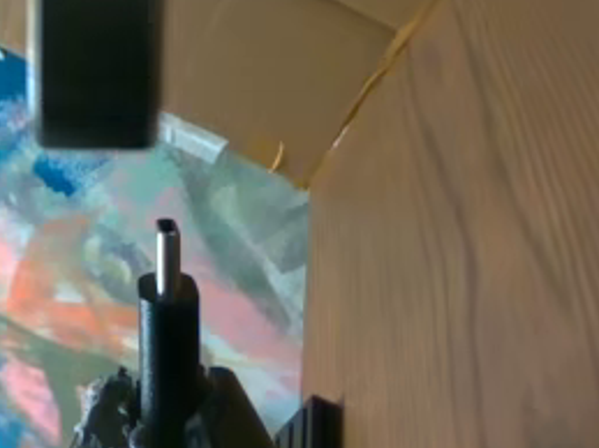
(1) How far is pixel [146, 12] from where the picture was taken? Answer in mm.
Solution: ~44 mm
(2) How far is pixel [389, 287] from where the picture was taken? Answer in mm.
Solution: ~561 mm
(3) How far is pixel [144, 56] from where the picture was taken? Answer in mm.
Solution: ~45 mm
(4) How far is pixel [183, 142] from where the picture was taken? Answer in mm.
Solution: ~871 mm
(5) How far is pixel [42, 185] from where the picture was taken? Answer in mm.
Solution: ~931 mm
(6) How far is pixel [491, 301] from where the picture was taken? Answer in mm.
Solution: ~438 mm
